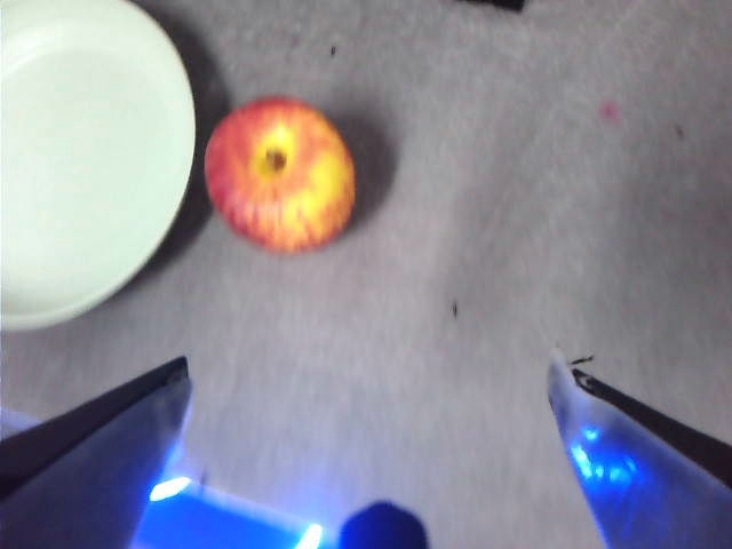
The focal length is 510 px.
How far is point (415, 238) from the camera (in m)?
0.286
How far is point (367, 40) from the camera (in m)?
0.306
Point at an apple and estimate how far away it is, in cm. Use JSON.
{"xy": [280, 180], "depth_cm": 23.7}
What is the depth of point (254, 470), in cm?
28.1
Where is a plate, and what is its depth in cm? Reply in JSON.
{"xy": [100, 122], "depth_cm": 32.0}
